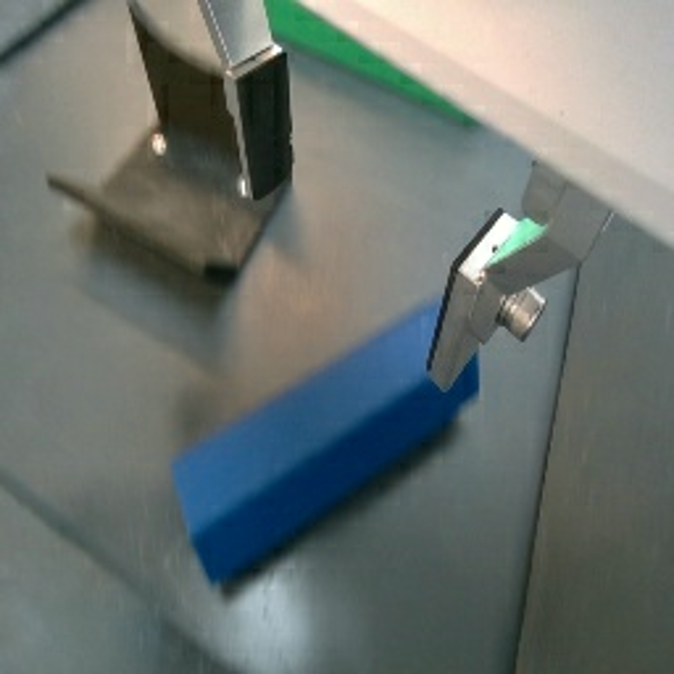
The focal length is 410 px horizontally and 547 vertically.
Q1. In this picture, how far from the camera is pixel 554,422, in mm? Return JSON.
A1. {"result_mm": 237}

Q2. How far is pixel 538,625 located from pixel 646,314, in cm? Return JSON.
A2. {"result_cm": 14.0}

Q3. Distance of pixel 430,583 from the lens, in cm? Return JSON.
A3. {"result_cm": 20.1}

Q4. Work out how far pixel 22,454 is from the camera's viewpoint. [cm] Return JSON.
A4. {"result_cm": 22.2}

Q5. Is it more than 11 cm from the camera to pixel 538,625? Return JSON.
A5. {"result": true}

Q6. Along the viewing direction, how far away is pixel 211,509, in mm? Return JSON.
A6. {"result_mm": 169}

